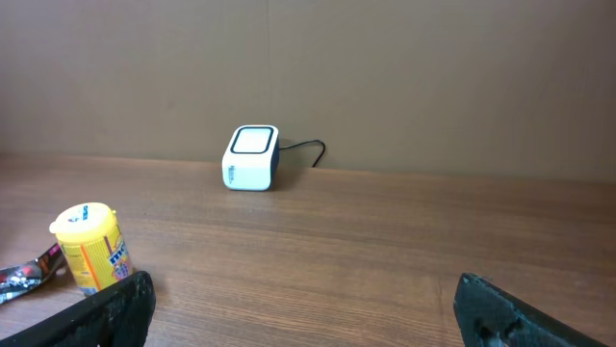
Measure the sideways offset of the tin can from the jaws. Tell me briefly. Roughly 226 mm to the left.
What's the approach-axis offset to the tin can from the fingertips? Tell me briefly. 190 mm along the approach axis.
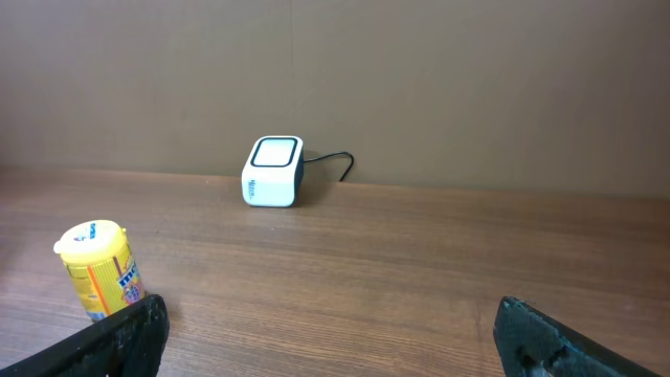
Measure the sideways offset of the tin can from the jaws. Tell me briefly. Roughly 226 mm to the left.
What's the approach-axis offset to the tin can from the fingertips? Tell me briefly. 190 mm along the approach axis.
